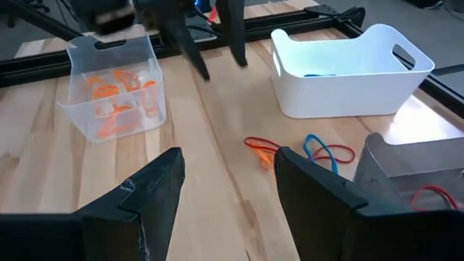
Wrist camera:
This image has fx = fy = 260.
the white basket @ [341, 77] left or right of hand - Right.
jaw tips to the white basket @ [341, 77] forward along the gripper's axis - 228 mm.
